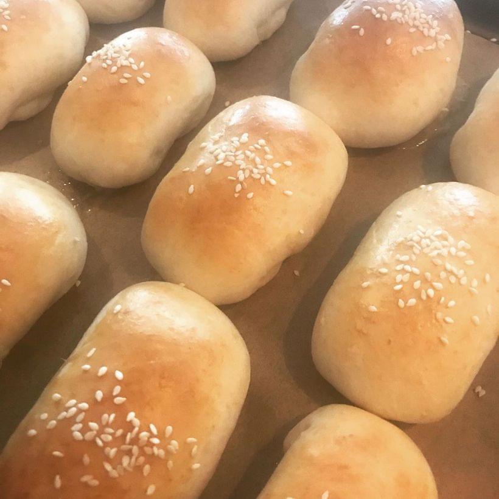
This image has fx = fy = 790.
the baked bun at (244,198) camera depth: 27.7 cm.
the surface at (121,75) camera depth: 30.4 cm.
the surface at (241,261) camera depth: 27.5 cm.
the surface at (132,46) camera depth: 31.3 cm.
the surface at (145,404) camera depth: 24.5 cm.
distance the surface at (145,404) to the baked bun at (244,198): 7.9 cm.
